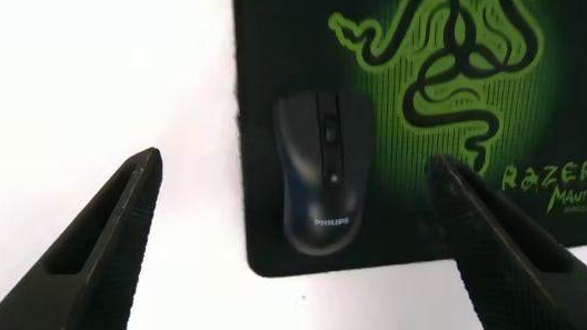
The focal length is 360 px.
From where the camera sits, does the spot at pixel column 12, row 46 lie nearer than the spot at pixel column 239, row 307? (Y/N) Y.
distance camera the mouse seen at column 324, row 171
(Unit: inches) Approximately 9.0 in.
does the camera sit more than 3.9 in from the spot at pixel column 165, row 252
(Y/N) Y.
